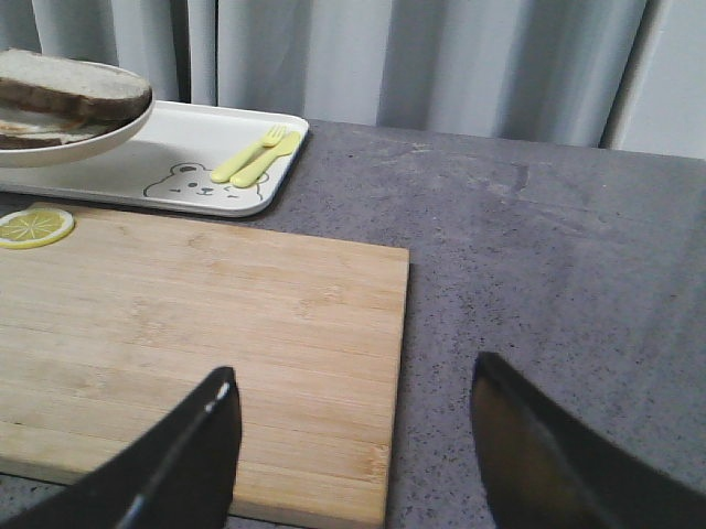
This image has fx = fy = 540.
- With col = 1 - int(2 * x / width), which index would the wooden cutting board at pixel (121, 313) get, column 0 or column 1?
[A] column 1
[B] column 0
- [A] column 1
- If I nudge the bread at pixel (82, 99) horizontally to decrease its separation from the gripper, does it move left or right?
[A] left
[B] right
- [B] right
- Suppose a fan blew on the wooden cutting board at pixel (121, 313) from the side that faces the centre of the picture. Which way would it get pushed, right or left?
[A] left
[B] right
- [A] left
